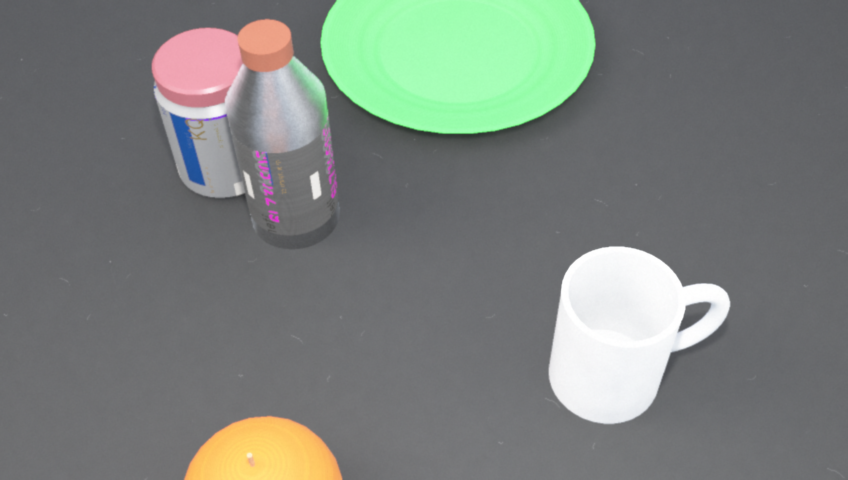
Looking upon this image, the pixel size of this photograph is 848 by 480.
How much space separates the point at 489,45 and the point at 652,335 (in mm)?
299

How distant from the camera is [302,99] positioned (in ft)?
1.91

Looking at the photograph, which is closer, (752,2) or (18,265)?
(18,265)

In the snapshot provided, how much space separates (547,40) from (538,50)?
12mm

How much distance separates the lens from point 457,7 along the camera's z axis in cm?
81.5

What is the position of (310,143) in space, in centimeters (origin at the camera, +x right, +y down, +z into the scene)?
(-6.8, -5.8, 59.9)

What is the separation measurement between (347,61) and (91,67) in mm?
204

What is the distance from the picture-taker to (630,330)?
1.997ft

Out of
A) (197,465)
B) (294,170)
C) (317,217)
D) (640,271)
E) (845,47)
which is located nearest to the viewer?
(197,465)

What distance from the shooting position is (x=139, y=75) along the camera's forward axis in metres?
0.78

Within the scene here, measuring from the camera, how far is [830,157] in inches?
28.02

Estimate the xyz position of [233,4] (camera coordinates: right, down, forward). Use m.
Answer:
(-0.159, -0.196, 0.828)

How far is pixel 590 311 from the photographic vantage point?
1.971 feet

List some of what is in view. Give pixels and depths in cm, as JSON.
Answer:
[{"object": "plate", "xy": [458, 59], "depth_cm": 77.6}, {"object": "jar", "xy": [199, 108], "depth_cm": 62.7}]

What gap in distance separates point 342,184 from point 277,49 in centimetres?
16.3

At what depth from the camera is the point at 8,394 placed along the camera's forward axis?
1.969 ft

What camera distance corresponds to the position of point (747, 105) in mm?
746

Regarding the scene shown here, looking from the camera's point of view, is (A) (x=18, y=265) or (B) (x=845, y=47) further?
(B) (x=845, y=47)
